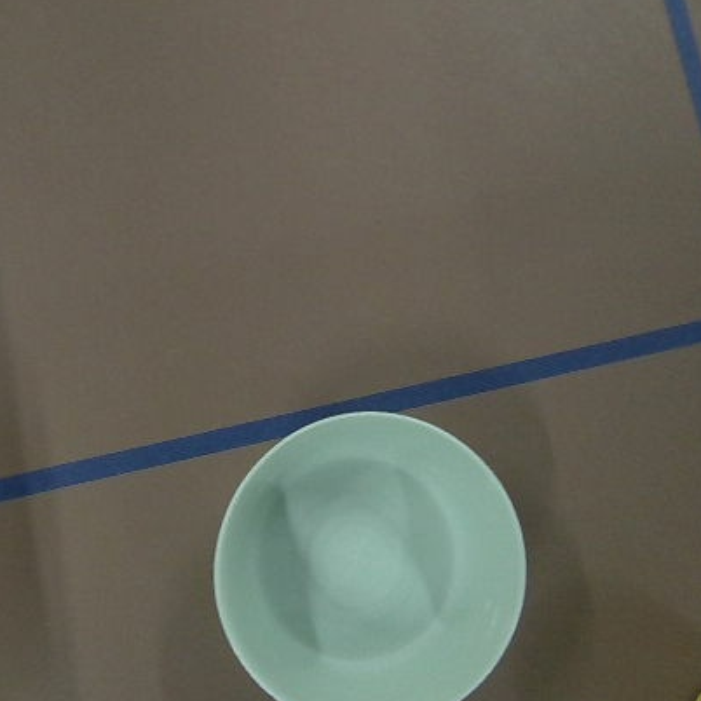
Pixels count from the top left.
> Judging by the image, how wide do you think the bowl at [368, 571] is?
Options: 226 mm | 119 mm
119 mm
